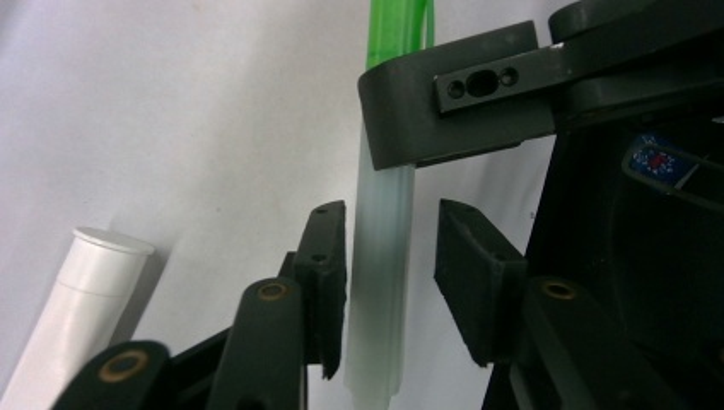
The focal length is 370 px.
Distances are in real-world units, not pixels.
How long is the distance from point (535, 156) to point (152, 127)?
0.596 feet

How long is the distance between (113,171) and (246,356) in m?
0.134

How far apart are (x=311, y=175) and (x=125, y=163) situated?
77mm

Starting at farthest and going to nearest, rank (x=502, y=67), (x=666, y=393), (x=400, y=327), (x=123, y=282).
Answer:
(x=123, y=282), (x=400, y=327), (x=502, y=67), (x=666, y=393)

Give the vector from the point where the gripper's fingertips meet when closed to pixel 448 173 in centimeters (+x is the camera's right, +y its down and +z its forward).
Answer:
(3.2, -2.3, 6.6)

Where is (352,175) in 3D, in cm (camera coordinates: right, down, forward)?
(-0.4, -1.4, 17.1)

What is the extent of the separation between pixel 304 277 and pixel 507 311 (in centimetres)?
4.1

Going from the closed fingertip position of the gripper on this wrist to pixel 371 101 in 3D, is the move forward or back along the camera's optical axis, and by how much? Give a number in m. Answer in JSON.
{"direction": "back", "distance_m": 0.030}

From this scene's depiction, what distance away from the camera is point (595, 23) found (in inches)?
2.44

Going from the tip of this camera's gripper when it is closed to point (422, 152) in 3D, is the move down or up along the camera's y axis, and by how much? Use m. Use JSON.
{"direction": "up", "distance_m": 0.019}

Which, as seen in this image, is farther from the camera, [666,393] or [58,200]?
[58,200]

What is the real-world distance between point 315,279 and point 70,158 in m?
0.137

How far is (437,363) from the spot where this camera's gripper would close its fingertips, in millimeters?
89

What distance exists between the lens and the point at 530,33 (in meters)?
0.073

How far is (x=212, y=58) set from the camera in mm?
164

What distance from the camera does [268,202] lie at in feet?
0.532

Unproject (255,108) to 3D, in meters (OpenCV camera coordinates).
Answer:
(-0.047, -0.043, 0.165)

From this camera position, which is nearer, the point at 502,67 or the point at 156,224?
the point at 502,67

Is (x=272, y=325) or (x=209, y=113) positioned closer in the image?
(x=272, y=325)

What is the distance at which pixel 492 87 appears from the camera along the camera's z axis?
7.4 cm

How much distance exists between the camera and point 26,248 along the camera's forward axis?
0.469ft

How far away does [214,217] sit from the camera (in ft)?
0.516

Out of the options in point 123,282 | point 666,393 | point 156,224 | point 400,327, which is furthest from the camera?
point 156,224

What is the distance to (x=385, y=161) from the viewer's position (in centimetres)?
8.5

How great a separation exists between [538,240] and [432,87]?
14.9cm

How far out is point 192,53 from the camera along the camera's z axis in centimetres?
16.2

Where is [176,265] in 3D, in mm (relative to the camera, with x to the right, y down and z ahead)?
(-76, 25, 152)
